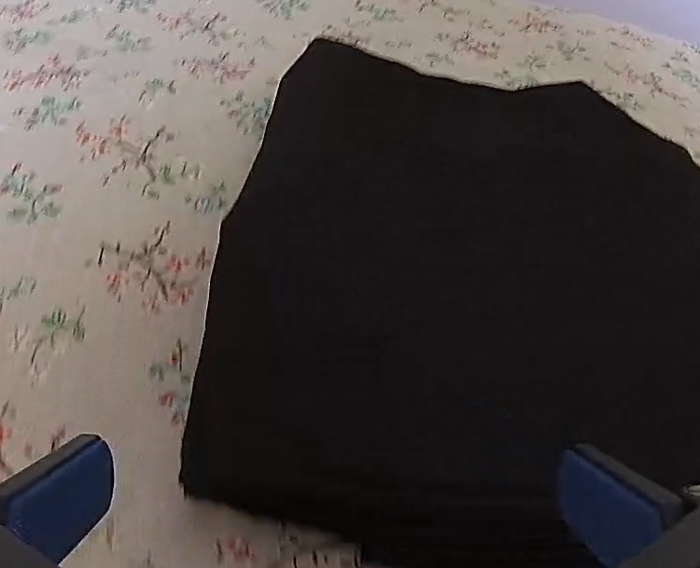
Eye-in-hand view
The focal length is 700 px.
Camera-to-folded pants @ (479, 290) range?
=> Estimated at 26.7 cm.
Camera-to-surface at (594, 107) range?
=> Estimated at 38.4 cm.
Camera-to-surface at (287, 37) range?
=> Estimated at 48.1 cm.
Camera-to-surface at (179, 383) range?
=> Estimated at 25.4 cm.
Camera-to-surface at (87, 8) range?
=> Estimated at 48.7 cm.
Camera-to-surface at (571, 219) range?
=> Estimated at 30.5 cm.
Tell me how far into the scene the surface at (399, 389) sits, measured from the camera.
=> The surface at (399, 389) sits about 22.9 cm away.
